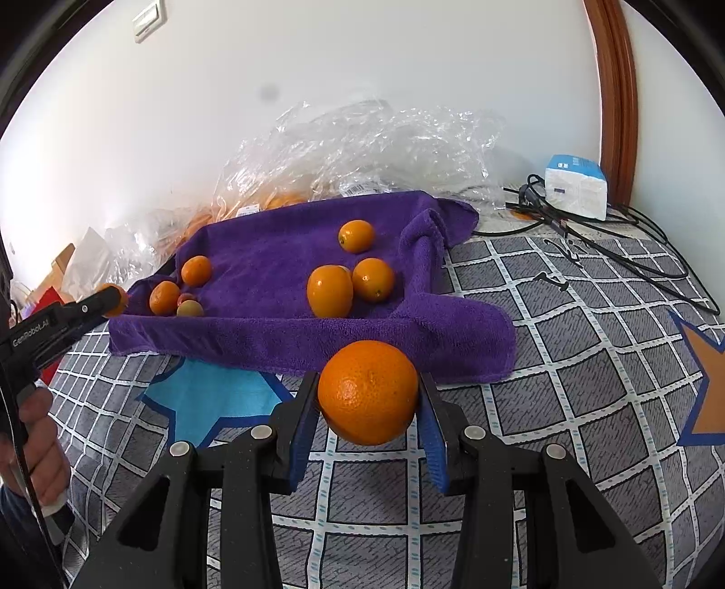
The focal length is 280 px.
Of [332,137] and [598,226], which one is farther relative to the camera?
[332,137]

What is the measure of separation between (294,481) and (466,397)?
104 millimetres

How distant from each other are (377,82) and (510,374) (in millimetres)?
426

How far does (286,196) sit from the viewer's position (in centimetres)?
37.7

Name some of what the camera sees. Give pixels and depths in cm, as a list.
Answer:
- checked bedcover (566, 363): 13.4 cm
- purple towel (272, 254): 30.3 cm
- grey checked bedspread (566, 399): 11.8 cm
- crumpled plastic bags (384, 145): 33.7 cm
- blue-and-white box (575, 186): 25.3 cm

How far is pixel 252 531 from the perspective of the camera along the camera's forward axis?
0.133 ft

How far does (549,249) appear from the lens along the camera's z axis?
22.1cm

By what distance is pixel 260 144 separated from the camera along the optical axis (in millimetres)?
360

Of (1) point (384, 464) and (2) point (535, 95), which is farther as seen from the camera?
(2) point (535, 95)

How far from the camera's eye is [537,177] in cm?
35.8

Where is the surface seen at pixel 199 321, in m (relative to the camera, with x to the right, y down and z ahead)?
(-0.124, 0.010, 0.177)

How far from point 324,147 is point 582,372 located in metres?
0.42

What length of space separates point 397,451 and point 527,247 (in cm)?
20.7

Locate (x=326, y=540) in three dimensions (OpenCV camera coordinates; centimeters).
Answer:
(-1.9, 10.6, 9.3)

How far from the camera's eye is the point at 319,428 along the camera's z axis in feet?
0.47

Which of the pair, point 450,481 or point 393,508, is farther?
point 393,508

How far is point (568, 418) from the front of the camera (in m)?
0.11

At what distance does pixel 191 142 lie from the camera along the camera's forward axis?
0.38 meters
